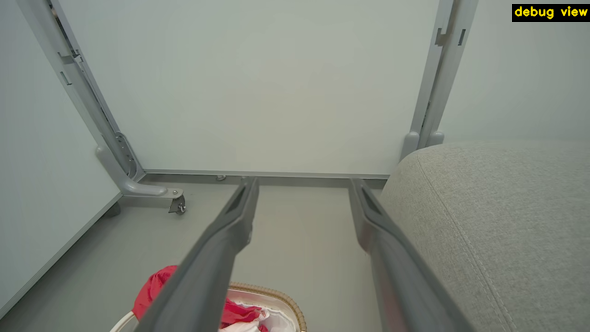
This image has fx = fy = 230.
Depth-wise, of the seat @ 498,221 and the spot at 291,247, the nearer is the seat @ 498,221.
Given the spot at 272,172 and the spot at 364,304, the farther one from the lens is the spot at 272,172.
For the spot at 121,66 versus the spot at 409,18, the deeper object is the spot at 121,66.
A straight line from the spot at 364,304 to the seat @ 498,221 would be 316 millimetres long.
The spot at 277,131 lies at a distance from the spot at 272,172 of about 154 millimetres.
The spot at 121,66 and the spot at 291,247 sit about 692 millimetres from each other.
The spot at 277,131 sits 689 millimetres from the camera.
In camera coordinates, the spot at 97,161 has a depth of 647 millimetres.
